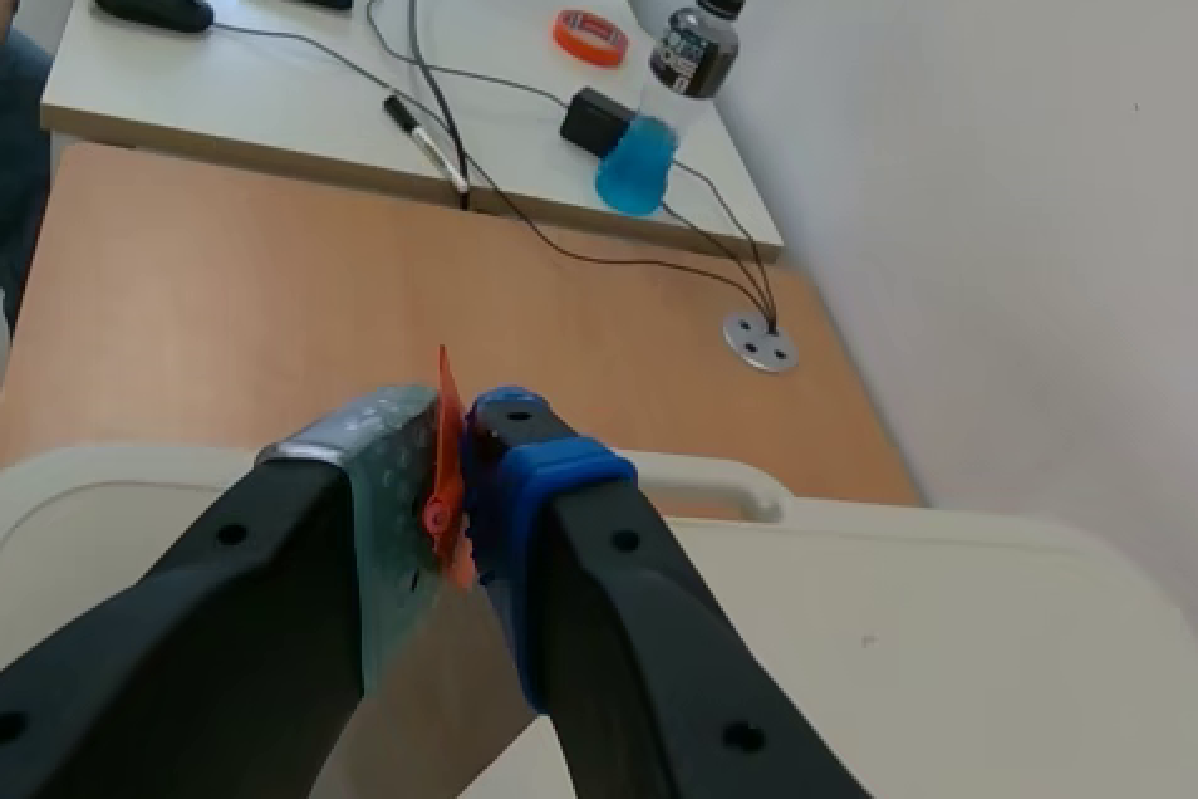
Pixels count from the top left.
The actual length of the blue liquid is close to 91 millimeters.
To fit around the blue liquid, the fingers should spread 59 millimeters.
